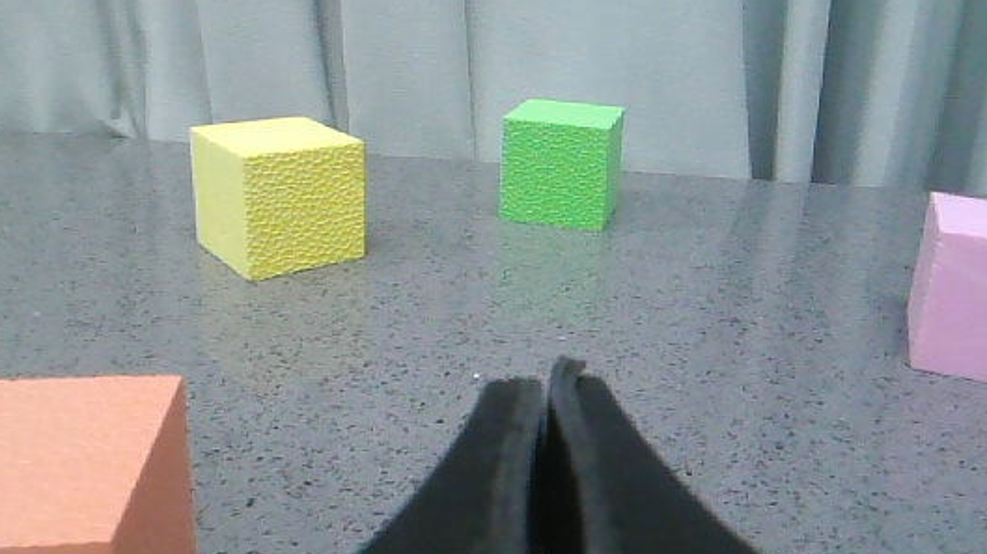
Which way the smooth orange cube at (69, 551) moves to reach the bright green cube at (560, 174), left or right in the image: right.
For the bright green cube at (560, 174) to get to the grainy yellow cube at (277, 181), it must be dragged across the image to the left.
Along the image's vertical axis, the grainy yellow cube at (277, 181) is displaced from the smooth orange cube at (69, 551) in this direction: up.
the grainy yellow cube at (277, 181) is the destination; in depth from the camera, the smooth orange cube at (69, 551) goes farther
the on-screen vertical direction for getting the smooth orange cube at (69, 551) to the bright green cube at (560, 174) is up
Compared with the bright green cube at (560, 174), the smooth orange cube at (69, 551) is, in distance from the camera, closer.
